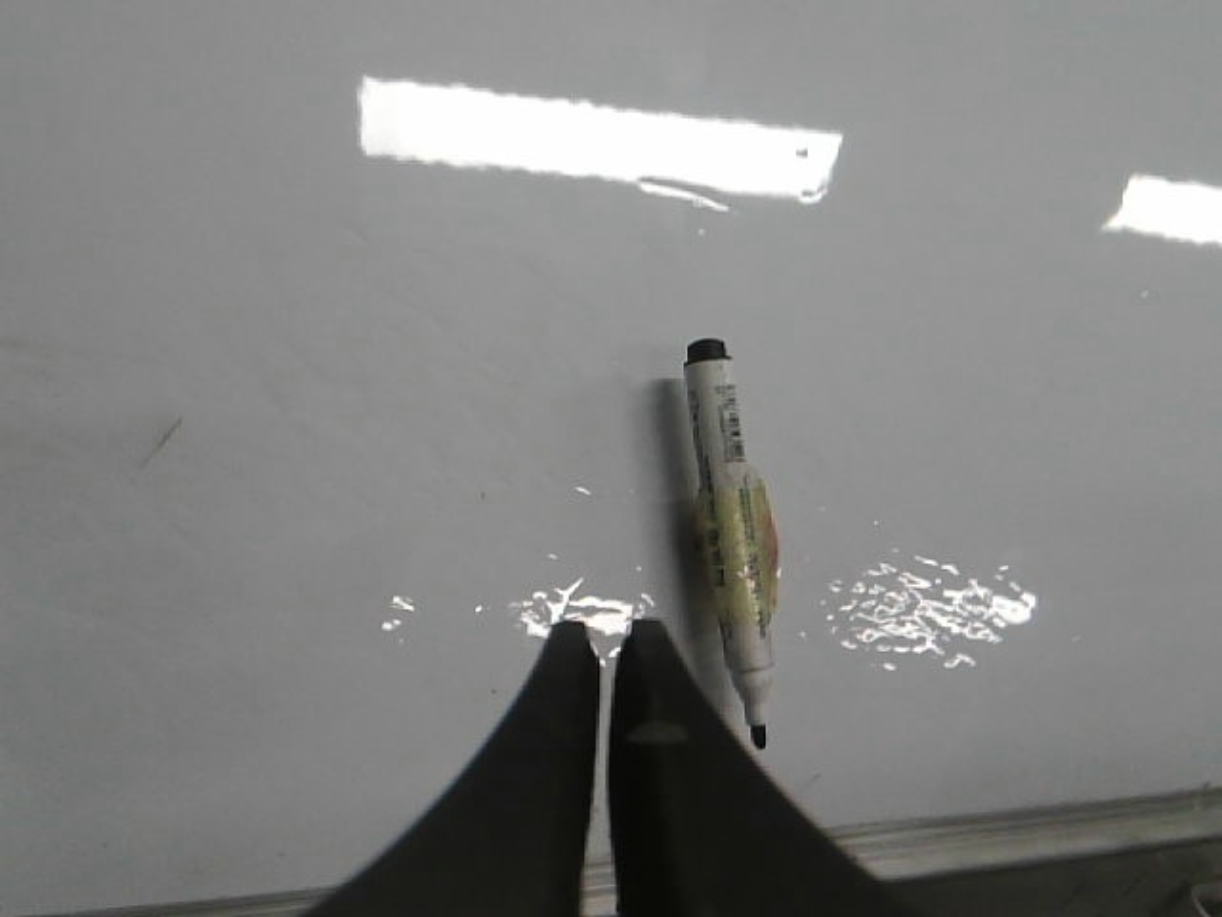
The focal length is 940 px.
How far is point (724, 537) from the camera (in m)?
0.292
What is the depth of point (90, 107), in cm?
26.7
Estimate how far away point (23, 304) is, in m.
0.257
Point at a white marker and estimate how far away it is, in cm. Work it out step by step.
Pixel: (732, 501)
Opposite edges: (696, 343), (769, 684)
Apparent span = sqrt((769 - 696)^2 + (684 - 343)^2) = 349 px
Physical span ≈ 10.9 cm
Distance from the camera = focal length * physical span / apparent span = 940 * 10.9 / 349 = 29.4 cm
